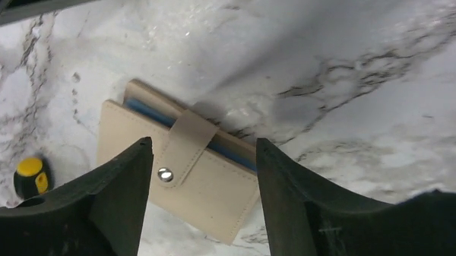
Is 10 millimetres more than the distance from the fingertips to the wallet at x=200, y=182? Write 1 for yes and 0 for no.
0

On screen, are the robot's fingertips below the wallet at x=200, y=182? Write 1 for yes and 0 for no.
0

